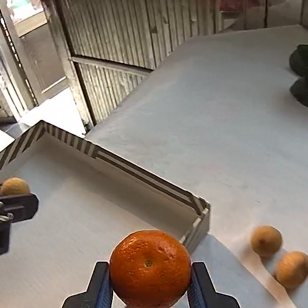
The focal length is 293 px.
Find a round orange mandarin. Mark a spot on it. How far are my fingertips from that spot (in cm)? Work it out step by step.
Where the fingertips would meet: at (146, 277), depth ~ 12.9 cm
Round orange mandarin: at (151, 271), depth ~ 10.4 cm
Forward = object depth - fingertip depth = 10.4 - 12.9 = -2.5 cm
Right of the fingertips ~ 0.1 cm
Down from the fingertips ~ -0.9 cm
Total distance = sqrt(forward**2 + right**2 + down**2) = sqrt((-2.5)**2 + 0.1**2 + (-0.9)**2) = 2.7 cm
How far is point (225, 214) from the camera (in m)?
0.248
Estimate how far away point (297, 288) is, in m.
0.195
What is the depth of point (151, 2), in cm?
63.3
